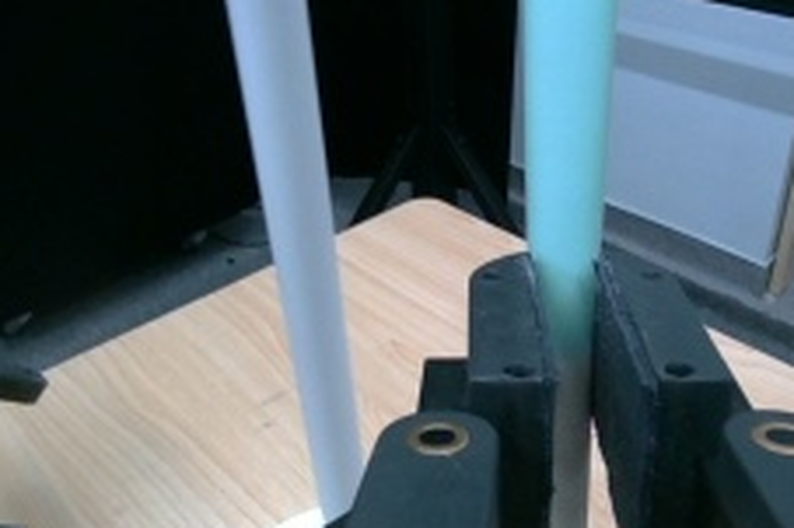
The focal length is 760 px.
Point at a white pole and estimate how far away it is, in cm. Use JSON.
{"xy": [274, 71], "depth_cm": 18.6}
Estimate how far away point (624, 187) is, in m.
1.73
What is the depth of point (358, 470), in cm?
27.2
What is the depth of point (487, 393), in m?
0.08
